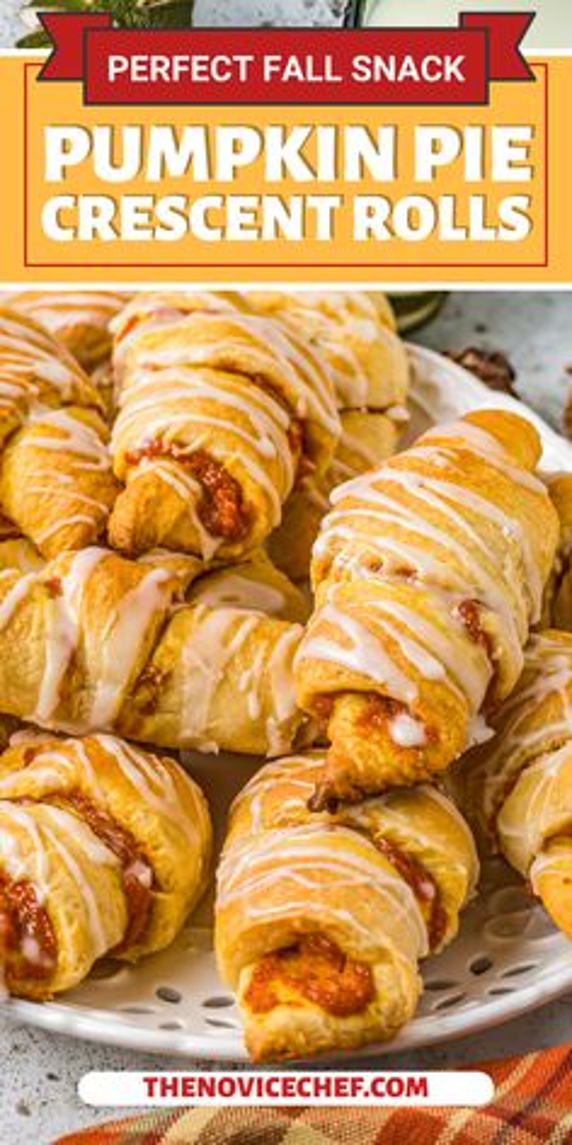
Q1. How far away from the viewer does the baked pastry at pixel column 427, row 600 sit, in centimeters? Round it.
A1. It's roughly 66 cm from the lens.

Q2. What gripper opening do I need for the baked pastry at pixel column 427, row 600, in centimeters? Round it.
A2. It's about 5 cm across.

